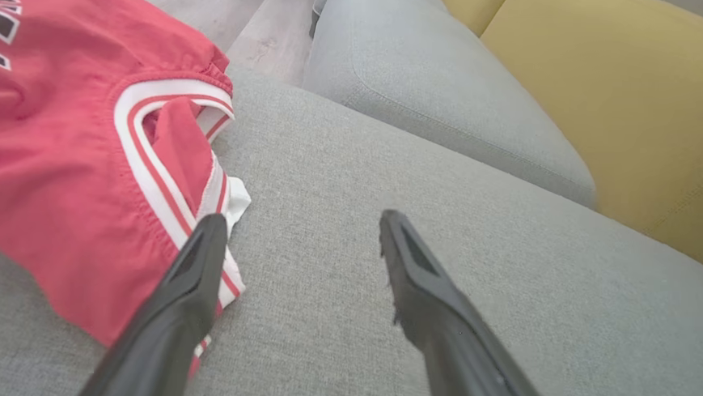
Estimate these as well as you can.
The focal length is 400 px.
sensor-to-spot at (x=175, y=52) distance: 0.242 meters.
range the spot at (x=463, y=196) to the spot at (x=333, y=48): 0.580 meters.
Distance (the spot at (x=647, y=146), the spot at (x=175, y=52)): 0.894 meters.
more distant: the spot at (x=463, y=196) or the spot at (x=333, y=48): The spot at (x=333, y=48).
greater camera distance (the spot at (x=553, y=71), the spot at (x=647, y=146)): The spot at (x=553, y=71).
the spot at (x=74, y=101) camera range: 0.174 meters.
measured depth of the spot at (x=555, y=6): 1.273 meters.
